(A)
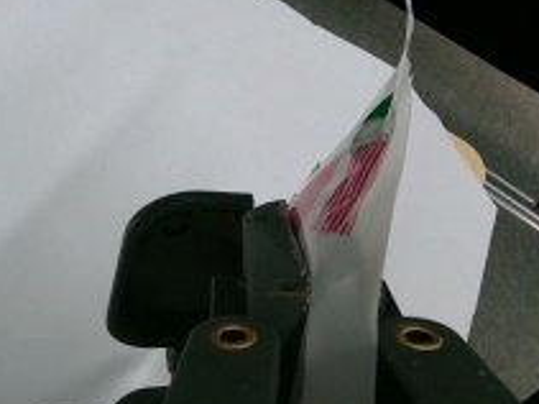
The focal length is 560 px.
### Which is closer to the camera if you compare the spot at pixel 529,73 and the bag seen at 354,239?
The bag seen at 354,239.

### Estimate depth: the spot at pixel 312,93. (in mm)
396 mm.

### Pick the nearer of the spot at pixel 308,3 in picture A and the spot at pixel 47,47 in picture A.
The spot at pixel 47,47 in picture A.

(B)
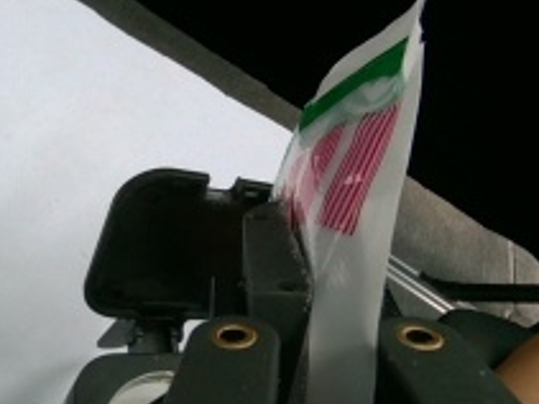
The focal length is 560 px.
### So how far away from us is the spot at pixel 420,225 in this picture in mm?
1661 mm.

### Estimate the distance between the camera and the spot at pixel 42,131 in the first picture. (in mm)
310 mm.

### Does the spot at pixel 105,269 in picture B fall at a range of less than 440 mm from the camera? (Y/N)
Y.

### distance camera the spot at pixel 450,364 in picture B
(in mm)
68 mm.

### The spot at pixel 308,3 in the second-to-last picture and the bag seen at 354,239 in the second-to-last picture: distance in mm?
1345 mm.

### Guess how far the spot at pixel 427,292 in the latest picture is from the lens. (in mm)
1465 mm.

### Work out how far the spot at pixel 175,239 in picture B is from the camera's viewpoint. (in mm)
204 mm.

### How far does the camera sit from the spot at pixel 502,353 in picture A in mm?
1139 mm.

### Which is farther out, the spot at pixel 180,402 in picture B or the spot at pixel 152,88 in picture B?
The spot at pixel 152,88 in picture B.

